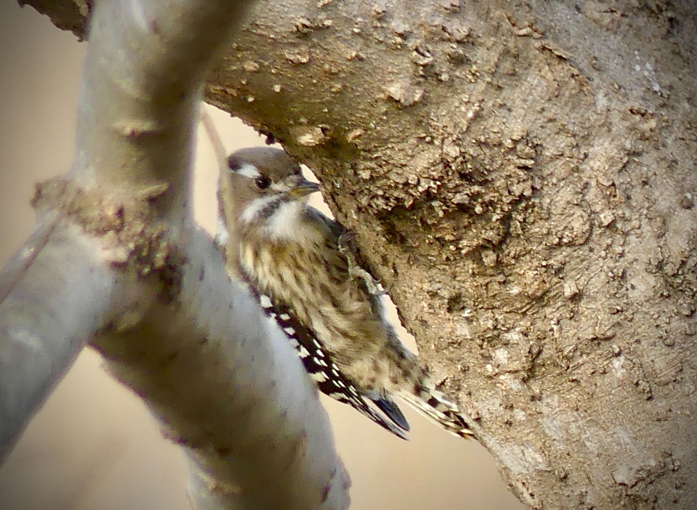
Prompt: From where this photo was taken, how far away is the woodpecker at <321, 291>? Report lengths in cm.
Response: Somewhere near 44.1 centimeters.

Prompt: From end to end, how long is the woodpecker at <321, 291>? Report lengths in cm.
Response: 12.8 centimeters, roughly.

